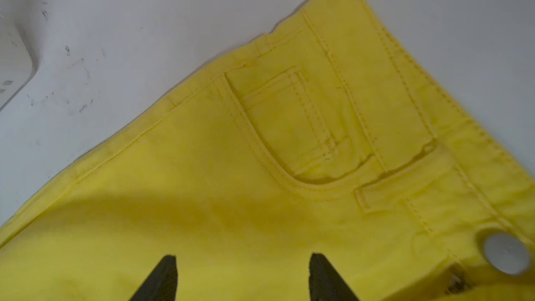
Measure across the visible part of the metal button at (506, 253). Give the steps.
True size ≈ 1.9 cm
Endpoints: (499, 270), (515, 237)
Size in the image = √((515 − 499)² + (270 − 237)²) = 37 px
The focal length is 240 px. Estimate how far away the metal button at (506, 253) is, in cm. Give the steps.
Distance from the camera = focal length × true size / size in the image = 240 × 1.9 / 37 = 12.3 cm
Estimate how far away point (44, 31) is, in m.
0.229
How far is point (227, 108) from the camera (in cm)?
17.4
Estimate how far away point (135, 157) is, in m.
0.189
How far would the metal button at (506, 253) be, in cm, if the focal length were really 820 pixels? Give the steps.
Distance from the camera = focal length × true size / size in the image = 820 × 1.9 / 37 = 42.1 cm
